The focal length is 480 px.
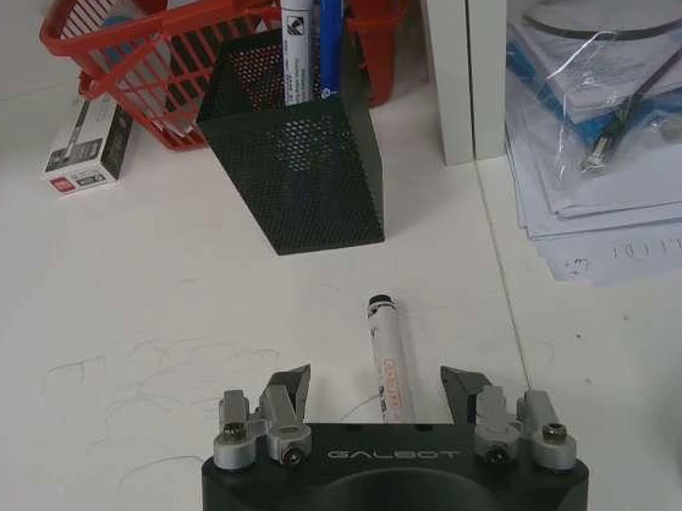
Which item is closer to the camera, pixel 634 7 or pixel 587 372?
pixel 587 372

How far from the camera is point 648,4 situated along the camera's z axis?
29.5cm

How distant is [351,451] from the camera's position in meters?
0.12

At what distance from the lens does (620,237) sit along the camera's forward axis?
25.5 centimetres

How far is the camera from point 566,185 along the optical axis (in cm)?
26.8

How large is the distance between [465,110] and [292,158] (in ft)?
0.36

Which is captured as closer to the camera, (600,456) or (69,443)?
(600,456)

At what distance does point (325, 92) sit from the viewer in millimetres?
253

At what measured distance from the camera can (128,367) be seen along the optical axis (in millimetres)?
294

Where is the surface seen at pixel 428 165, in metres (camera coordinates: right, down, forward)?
(0.060, -0.061, 0.325)

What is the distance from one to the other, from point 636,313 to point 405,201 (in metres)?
0.15

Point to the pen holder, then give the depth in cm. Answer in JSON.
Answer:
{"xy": [296, 172], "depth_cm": 25.3}

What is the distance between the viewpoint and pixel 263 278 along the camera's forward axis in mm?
307

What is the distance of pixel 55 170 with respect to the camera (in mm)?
399

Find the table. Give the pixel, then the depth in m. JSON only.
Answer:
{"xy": [153, 344], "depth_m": 0.300}

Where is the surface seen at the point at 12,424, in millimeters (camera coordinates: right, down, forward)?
(-200, 103, 293)

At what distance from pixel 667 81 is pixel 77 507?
0.40 metres

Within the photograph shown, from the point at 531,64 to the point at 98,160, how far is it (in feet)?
1.08
